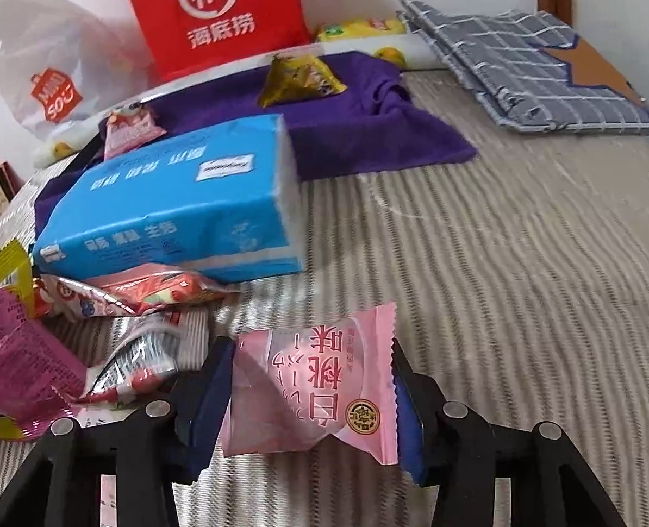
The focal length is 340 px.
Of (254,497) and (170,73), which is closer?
(254,497)

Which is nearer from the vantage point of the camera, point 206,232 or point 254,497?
point 254,497

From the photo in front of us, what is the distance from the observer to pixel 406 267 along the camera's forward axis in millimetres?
164

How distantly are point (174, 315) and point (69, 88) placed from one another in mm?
463

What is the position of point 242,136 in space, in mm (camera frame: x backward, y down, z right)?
(-160, -66, -42)

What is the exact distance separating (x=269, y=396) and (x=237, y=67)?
388 mm

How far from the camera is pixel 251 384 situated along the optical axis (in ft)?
0.346

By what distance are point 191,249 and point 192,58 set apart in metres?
0.386

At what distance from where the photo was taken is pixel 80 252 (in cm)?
14.2

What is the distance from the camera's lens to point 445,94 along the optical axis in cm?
30.2

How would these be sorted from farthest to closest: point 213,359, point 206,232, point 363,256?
1. point 363,256
2. point 206,232
3. point 213,359

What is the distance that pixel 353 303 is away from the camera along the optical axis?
15.4 cm

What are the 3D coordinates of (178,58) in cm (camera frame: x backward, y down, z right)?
(-37.8, -29.2, -20.5)

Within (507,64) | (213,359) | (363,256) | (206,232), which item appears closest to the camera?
(213,359)

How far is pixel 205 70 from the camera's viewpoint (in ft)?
1.185

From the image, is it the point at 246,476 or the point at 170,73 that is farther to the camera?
the point at 170,73

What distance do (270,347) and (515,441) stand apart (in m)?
0.082

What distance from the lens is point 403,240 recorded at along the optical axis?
0.577ft

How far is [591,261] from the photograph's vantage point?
0.144 metres

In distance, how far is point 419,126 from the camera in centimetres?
20.6

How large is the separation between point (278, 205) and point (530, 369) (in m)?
0.127

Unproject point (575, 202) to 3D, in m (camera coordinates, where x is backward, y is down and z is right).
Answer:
(-0.174, -0.039, 0.168)

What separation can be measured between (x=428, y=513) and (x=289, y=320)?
0.103 meters
